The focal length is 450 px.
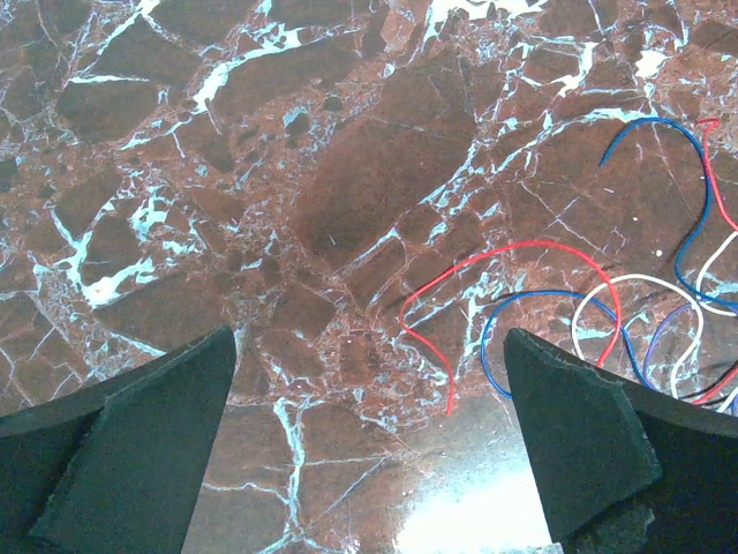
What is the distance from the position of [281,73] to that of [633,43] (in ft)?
0.75

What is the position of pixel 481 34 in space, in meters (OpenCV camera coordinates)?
(0.073, -0.161, 0.295)

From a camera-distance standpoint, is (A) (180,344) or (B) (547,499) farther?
(A) (180,344)

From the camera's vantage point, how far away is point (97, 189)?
30.3 cm

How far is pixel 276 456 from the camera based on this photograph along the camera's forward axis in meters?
0.28

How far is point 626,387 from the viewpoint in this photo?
3.68 inches

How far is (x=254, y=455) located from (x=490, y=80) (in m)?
0.28

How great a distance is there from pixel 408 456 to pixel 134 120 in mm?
286

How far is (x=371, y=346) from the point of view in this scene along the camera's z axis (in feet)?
0.91

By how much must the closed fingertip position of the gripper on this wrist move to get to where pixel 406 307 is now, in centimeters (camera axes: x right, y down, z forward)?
(2.8, 0.0, 13.0)

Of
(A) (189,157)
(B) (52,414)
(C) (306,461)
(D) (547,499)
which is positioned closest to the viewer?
(B) (52,414)

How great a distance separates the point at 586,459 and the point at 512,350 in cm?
5.2

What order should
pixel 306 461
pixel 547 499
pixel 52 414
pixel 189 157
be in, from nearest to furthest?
pixel 52 414, pixel 547 499, pixel 306 461, pixel 189 157

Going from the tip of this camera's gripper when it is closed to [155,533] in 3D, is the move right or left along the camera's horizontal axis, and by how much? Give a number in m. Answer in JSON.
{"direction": "left", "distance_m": 0.040}

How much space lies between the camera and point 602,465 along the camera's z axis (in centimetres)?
8.7

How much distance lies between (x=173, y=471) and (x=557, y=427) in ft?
0.30

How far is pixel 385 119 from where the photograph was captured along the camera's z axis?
0.963 ft

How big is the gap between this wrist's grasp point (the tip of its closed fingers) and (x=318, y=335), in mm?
135

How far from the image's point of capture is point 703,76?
281mm

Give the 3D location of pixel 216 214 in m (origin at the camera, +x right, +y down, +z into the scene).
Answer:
(-0.101, -0.042, 0.295)

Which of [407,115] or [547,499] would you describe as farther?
[407,115]

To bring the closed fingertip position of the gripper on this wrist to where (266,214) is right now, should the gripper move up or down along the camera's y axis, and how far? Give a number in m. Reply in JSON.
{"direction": "up", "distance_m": 0.060}

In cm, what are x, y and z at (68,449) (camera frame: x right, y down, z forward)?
(-4.6, 2.6, 6.8)

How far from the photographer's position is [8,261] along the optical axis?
11.89 inches

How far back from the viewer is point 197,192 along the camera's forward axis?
0.976 ft

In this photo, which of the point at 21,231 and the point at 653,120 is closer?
the point at 653,120

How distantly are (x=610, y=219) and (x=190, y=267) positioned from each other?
266 mm
